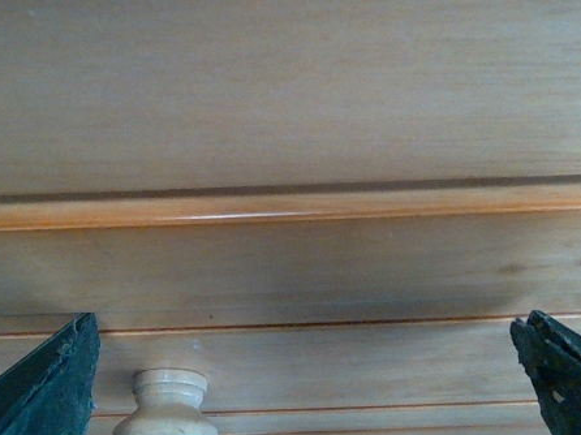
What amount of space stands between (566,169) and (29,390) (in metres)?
0.08

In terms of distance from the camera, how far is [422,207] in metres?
0.07

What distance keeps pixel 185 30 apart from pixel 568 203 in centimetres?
5.7

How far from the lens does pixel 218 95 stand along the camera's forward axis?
0.194 feet

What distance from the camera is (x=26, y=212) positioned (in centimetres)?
6.9

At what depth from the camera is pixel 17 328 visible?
0.327 ft

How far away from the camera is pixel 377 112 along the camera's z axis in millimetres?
62

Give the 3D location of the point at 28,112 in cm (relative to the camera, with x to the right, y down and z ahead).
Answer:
(-3.1, -1.2, 5.9)

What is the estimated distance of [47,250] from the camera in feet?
0.25

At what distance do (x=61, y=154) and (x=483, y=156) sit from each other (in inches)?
2.12

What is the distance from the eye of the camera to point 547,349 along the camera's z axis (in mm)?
91

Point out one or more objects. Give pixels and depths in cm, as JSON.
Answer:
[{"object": "knob", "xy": [167, 420], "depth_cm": 11.3}]

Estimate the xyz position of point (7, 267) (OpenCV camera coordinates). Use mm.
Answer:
(-45, 8, 80)

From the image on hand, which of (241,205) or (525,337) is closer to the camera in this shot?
(241,205)

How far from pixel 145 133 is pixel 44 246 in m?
0.03

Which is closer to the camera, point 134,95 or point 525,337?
point 134,95

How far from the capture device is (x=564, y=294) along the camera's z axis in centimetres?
10.0

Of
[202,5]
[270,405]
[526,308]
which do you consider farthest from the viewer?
[270,405]
